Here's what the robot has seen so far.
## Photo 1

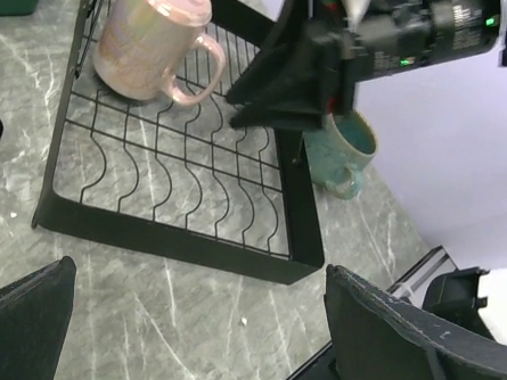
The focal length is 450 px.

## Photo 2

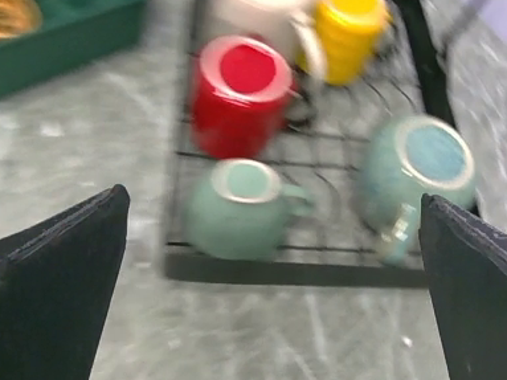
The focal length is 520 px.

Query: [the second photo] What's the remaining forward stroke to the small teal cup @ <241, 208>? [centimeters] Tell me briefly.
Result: 13.7cm more.
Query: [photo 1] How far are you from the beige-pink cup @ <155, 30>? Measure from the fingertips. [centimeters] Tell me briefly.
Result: About 34.8cm.
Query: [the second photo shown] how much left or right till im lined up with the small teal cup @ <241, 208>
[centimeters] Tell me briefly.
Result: Roughly 3.6cm left for the small teal cup @ <241, 208>.
